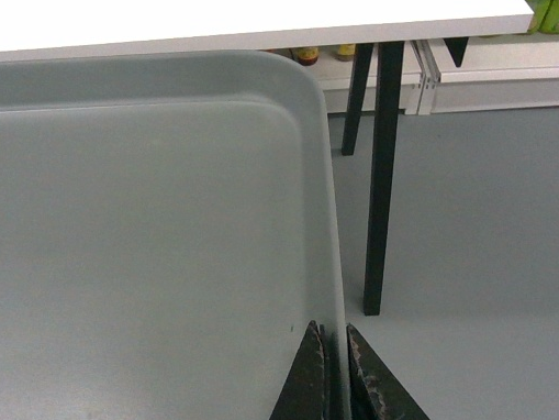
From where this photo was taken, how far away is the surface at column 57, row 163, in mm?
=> 151 mm.
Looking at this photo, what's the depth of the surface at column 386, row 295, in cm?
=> 110.5 cm.
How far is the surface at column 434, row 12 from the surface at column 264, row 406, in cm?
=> 49.3 cm.
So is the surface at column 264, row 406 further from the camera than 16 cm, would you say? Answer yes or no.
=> No.
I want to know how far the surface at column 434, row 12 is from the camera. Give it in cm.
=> 48.2 cm.
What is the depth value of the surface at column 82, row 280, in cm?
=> 12.0 cm.
